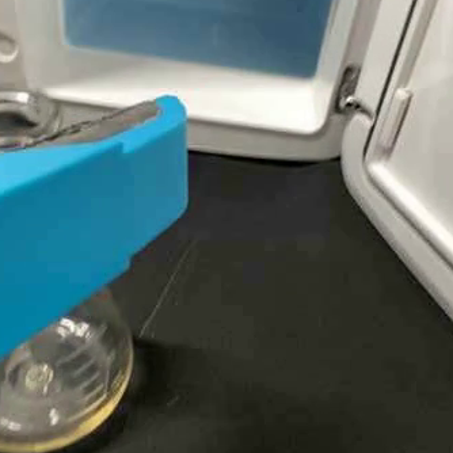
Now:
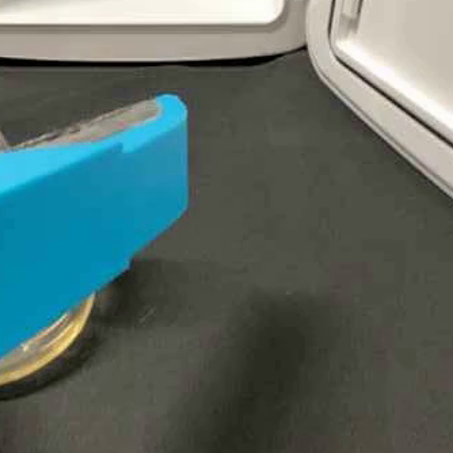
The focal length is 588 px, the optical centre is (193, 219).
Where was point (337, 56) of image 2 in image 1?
[368, 175]
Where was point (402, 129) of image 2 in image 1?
[422, 256]
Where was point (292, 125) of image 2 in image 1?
[320, 232]
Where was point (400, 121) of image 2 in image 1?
[421, 248]
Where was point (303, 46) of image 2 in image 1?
[337, 158]
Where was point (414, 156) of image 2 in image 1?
[430, 282]
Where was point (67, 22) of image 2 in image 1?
[127, 106]
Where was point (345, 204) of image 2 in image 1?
[362, 319]
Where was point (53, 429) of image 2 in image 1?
out of view
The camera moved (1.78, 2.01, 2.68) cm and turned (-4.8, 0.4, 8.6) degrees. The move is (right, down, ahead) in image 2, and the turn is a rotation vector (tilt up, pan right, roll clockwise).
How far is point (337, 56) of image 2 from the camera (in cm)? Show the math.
Same point in image 1: (368, 175)
Lens distortion: small
Corrected for the turn = (368, 175) rotated by (4.8, -0.4, -8.6) degrees = (353, 100)
Disparity in y = 100 - 56 = 44 px
Pixels from centre = 100 - 219 = -119 px
Depth = (focal length × move down - pixels from centre × move ahead) / disparity = (588 × 2.01 - (-119) × 2.68) / 44 = (1181.88 - (-318.92)) / 44 = 1500.8 / 44 = 34.1 cm
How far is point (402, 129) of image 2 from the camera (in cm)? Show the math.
Same point in image 1: (422, 256)
Lens distortion: small
Corrected for the turn = (422, 256) rotated by (4.8, -0.4, -8.6) degrees = (417, 173)
Disparity in y = 173 - 129 = 44 px
Pixels from centre = 173 - 219 = -46 px
Depth = (focal length × move down - pixels from centre × move ahead) / disparity = (588 × 2.01 - (-46) × 2.68) / 44 = (1181.88 - (-123.28)) / 44 = 1305.16 / 44 = 29.7 cm
